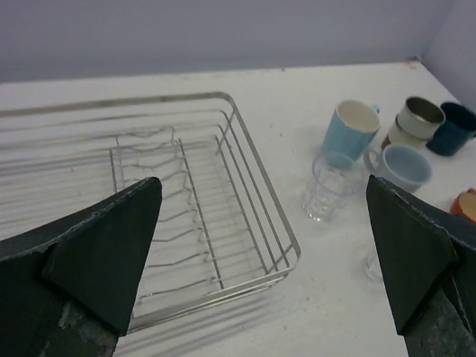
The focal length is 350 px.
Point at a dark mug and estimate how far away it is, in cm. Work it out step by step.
Location: (463, 125)
Edge pixels: (449, 155), (467, 108)
Apparent size = √((467 - 449)² + (155 - 108)²) = 50 px
Actual size ≈ 10.8 cm
Distance from the camera = focal length × actual size / apparent size = 350 × 10.8 / 50 = 75.6 cm
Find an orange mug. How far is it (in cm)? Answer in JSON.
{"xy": [469, 206], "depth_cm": 58.9}
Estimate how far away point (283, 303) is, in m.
0.468
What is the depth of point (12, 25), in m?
0.586
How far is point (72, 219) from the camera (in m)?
0.098
